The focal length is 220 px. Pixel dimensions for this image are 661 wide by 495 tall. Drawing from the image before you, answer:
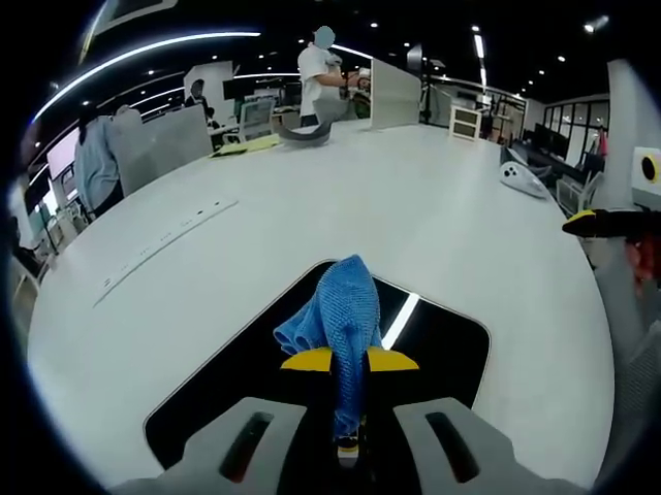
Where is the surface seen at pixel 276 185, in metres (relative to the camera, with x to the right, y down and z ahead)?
(-0.119, -0.120, 0.363)

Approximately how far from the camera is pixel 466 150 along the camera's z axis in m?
0.694

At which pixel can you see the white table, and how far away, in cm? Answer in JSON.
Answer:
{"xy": [311, 206], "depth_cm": 29.3}

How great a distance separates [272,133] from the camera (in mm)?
2343

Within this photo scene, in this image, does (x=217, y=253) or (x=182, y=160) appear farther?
(x=182, y=160)

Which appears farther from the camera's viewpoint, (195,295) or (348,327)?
(195,295)

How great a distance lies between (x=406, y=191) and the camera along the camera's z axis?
0.332 meters

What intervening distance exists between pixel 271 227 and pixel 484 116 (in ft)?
20.548

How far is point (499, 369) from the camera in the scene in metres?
0.111

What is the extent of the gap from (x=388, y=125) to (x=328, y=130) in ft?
1.853

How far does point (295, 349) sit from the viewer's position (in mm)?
116

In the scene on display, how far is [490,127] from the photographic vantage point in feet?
13.204

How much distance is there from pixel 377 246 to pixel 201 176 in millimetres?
517

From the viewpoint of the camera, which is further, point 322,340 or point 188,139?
point 188,139

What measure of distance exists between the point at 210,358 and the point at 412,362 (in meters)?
0.131

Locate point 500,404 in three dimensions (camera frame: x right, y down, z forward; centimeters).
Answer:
(10.6, 10.3, 9.0)

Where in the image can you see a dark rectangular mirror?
(443, 344)

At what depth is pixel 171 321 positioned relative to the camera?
0.474 feet

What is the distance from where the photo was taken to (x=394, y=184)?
356mm

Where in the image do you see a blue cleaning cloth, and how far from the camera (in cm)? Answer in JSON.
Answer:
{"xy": [342, 315], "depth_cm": 11.6}
